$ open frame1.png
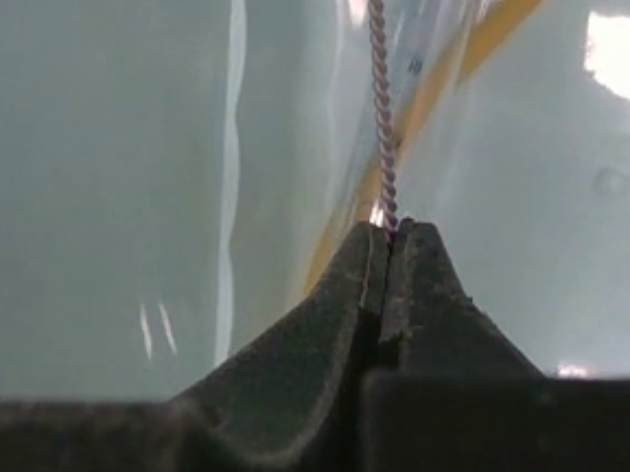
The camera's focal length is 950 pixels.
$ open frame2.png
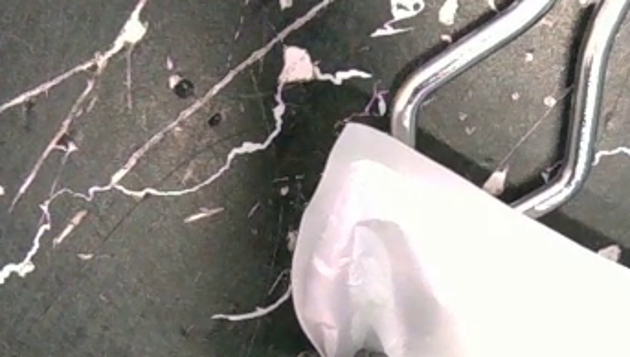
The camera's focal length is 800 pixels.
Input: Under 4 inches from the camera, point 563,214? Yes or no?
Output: no
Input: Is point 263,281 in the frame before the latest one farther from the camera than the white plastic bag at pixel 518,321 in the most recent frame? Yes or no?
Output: yes
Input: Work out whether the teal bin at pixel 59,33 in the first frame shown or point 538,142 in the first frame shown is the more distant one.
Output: point 538,142 in the first frame shown
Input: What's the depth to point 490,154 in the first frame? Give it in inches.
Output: approx. 9.5 inches
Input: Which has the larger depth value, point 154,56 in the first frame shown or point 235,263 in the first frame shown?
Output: point 235,263 in the first frame shown
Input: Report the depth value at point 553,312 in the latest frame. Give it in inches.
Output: approx. 5.5 inches
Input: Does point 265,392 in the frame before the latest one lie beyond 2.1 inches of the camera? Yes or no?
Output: yes
